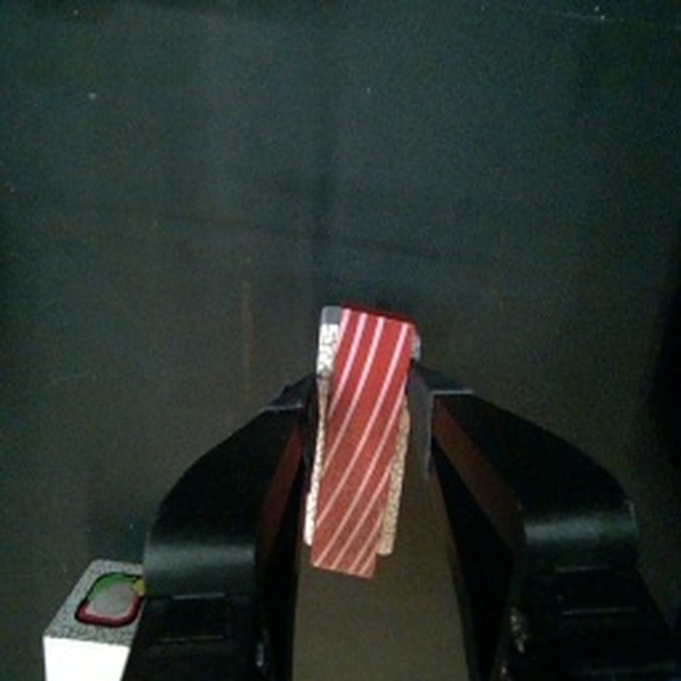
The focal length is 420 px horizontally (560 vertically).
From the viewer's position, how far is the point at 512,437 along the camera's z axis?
0.092 meters

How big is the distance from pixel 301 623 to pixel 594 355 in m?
0.151

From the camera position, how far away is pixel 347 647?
192 mm

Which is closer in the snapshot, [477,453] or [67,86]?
[477,453]

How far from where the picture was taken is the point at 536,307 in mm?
156

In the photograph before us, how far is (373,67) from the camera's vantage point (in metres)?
0.142

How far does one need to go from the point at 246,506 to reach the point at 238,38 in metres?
0.122

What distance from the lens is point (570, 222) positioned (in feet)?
0.490

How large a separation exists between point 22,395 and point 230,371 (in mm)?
89

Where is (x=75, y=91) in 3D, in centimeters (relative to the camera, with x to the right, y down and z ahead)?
(-9.6, -6.6, 14.8)

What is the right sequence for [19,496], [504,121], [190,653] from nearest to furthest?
[190,653] → [504,121] → [19,496]

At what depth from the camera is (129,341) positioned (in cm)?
16.6

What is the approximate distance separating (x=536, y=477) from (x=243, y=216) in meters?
0.118

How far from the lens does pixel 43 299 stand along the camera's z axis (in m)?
0.164

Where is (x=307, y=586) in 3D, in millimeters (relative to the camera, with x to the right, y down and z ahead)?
(-16, 83, 186)

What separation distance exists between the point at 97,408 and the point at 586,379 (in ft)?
0.646

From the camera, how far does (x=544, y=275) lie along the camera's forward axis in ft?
0.504

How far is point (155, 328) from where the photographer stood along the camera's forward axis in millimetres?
164

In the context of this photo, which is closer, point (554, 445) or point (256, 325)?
point (554, 445)

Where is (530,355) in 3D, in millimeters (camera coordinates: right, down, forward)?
(72, 5, 160)

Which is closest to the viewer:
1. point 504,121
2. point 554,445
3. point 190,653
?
point 190,653

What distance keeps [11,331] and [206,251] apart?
0.281 ft

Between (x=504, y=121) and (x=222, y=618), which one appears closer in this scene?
(x=222, y=618)
